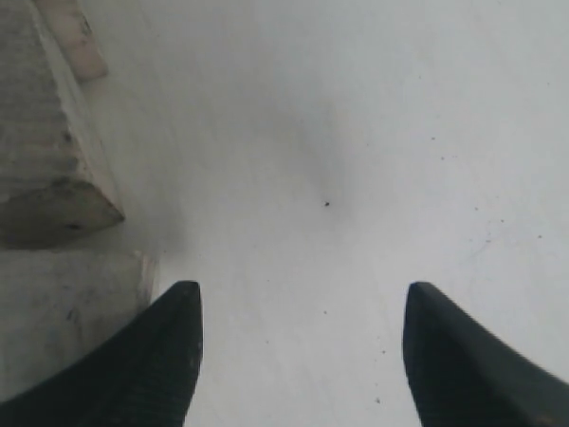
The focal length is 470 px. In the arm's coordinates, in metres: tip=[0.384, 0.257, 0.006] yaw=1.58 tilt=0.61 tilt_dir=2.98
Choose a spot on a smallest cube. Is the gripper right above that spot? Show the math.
Smallest cube: pixel (66, 319)
Spot straight below the gripper: (287, 308)
Error right in the picture: about -0.052 m
Error up in the picture: about -0.003 m
Picture right, in the arm's axes = (cos(yaw), sin(yaw)) = (cos(1.58), sin(1.58)) = (-0.009, 1.000)
Picture up, in the arm's axes = (-sin(yaw), cos(yaw)) = (-1.000, -0.009)
Move = error right * picture right + error up * picture up = -0.052 * (-0.009, 1.000) + (-0.003) * (-1.000, -0.009) = (0.003, -0.052) m
New position = tip + move = (0.384, 0.257) + (0.003, -0.052) = (0.387, 0.205) m
Length of the move = sqrt(0.003^2 + (-0.052)^2) = 0.052 m
Lined up (within 0.02 m)? 0.052 >= 0.02, so no
